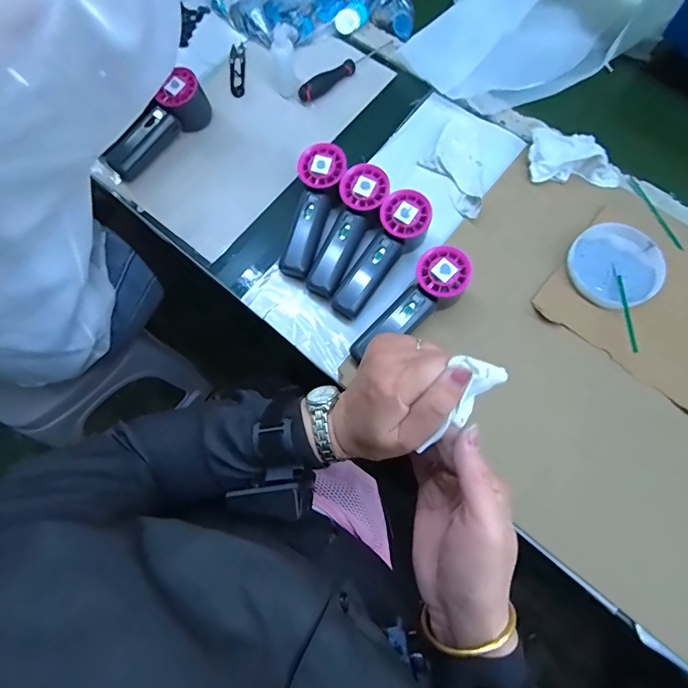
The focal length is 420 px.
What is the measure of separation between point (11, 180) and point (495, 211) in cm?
54.5

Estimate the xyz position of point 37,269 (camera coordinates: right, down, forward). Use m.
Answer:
(-0.377, -0.091, 0.511)

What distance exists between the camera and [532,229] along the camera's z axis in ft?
1.717

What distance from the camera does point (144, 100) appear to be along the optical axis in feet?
1.508

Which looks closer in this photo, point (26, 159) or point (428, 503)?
point (428, 503)

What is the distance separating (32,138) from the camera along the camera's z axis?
41.6 centimetres

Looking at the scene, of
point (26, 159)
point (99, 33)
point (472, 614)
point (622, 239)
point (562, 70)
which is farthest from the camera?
point (562, 70)

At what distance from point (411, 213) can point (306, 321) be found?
16.9 cm

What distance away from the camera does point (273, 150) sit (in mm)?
555

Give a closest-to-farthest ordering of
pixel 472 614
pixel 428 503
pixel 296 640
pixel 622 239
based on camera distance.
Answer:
1. pixel 296 640
2. pixel 472 614
3. pixel 428 503
4. pixel 622 239

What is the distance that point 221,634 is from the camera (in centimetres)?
19.5

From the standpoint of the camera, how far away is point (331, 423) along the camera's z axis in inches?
12.98

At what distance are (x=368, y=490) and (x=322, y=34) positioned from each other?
0.637m

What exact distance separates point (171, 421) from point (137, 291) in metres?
0.396

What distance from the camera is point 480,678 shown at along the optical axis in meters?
0.268

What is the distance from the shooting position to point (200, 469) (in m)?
0.359

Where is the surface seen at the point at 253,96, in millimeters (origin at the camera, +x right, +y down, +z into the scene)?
(-127, -348, 585)

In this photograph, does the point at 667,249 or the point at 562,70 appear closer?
the point at 667,249

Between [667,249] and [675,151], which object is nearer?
[667,249]

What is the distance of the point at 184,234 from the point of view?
52.1 centimetres

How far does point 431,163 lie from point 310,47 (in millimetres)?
268

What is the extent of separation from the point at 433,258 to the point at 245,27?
0.477 metres

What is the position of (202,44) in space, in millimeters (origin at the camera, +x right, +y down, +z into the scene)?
(-211, -445, 618)
